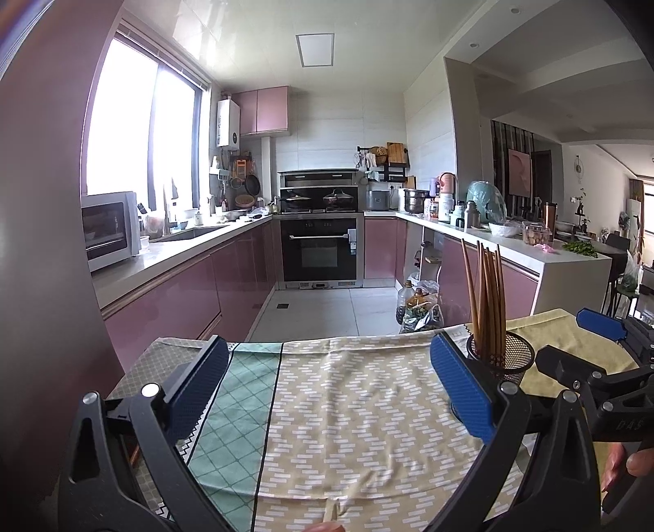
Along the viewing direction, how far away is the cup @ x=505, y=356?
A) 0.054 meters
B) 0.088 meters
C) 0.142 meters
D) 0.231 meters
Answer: D) 0.231 meters
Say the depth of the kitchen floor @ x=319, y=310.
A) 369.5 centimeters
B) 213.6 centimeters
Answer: B) 213.6 centimeters
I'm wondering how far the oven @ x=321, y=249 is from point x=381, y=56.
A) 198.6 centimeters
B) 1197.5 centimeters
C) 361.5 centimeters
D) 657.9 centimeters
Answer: A) 198.6 centimeters
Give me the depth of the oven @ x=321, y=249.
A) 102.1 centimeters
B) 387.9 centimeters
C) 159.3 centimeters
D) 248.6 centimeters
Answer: D) 248.6 centimeters
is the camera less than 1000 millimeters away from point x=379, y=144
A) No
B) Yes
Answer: A) No
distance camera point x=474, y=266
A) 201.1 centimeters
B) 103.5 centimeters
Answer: B) 103.5 centimeters
